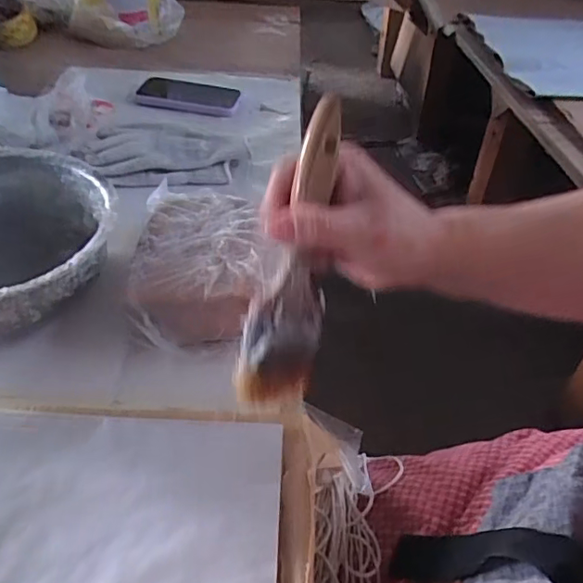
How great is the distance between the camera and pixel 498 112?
1.313m

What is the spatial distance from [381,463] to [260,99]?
57.9 cm

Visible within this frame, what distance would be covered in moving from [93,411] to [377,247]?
0.828ft

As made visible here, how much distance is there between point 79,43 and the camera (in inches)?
39.62

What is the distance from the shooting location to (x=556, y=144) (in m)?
1.096

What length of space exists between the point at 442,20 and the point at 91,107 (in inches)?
63.41

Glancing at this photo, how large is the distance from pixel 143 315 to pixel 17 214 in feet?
0.718

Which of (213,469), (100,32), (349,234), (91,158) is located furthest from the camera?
(100,32)

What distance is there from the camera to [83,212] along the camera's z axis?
53.8 centimetres

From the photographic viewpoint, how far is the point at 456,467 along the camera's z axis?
43.8 cm

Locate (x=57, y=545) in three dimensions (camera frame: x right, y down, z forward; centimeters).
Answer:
(-14.6, 15.9, 33.7)

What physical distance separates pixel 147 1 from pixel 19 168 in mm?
594

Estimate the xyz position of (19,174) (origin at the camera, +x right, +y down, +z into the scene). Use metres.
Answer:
(-0.272, -0.117, 0.551)

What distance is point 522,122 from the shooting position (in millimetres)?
1176

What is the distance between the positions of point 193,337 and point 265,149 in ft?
1.177

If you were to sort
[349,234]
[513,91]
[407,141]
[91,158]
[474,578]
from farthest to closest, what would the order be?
[407,141] → [513,91] → [91,158] → [474,578] → [349,234]

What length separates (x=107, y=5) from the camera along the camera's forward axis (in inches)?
38.14

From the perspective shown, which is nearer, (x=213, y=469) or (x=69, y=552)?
(x=69, y=552)

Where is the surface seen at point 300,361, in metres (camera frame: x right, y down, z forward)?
(0.006, 0.041, 0.315)

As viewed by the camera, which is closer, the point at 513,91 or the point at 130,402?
the point at 130,402

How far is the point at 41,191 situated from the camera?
1.816 feet

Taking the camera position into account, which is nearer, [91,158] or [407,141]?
[91,158]

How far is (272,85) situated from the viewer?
88.3 centimetres
